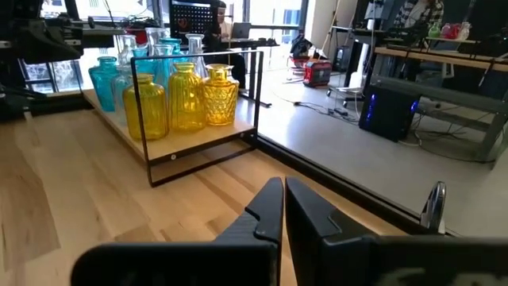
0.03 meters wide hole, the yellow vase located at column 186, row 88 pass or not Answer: no
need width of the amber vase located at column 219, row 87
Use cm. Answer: 5.9 centimeters
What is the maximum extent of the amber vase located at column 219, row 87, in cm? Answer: 10.6 centimeters
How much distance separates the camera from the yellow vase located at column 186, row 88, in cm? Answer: 41.1 centimeters
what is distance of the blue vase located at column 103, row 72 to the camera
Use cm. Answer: 47.4 centimeters
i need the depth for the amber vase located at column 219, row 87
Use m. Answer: 0.445 meters
